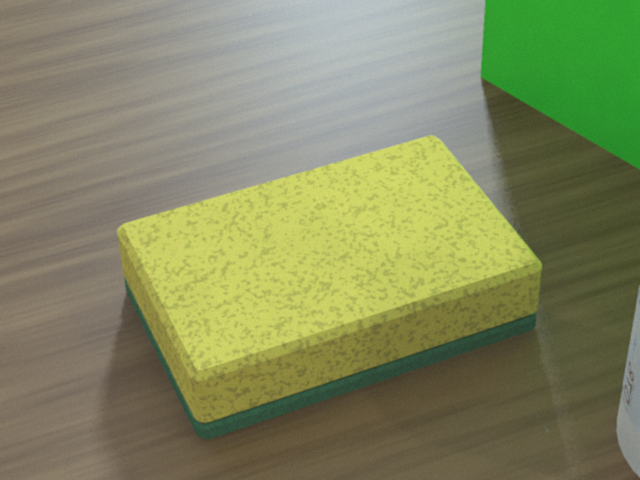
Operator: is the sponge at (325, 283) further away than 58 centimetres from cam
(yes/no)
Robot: no
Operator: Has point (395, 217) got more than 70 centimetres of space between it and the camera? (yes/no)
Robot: no
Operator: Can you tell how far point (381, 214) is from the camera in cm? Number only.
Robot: 43.6
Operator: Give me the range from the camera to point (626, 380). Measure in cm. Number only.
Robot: 39.0
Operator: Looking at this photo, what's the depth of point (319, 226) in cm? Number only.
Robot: 43.2
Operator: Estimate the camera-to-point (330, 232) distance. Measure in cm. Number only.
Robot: 43.0
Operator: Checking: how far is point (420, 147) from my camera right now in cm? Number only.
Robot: 45.9
